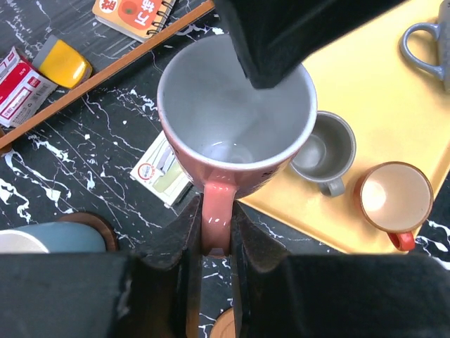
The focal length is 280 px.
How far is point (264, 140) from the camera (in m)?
0.154
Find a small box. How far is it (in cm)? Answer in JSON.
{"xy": [158, 170], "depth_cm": 28.2}
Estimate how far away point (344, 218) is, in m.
0.300
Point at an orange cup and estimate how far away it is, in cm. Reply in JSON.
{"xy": [392, 193], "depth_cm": 27.8}
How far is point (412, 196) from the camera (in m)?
0.254
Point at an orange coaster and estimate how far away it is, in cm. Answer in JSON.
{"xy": [223, 327], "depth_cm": 30.2}
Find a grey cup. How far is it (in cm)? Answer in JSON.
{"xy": [325, 156], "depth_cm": 29.3}
